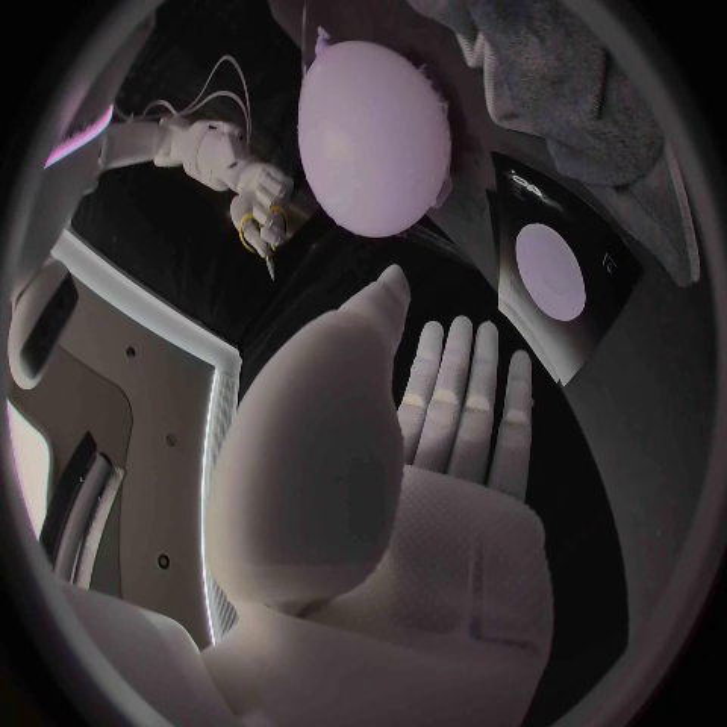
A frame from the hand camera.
camera depth of point [376, 173] (cm)	14.9
camera depth of point [330, 232] (cm)	124.3
camera depth of point [200, 439] (cm)	111.2
camera depth of point [240, 250] (cm)	113.5
camera depth of point [211, 411] (cm)	124.5
camera depth of point [208, 299] (cm)	125.2
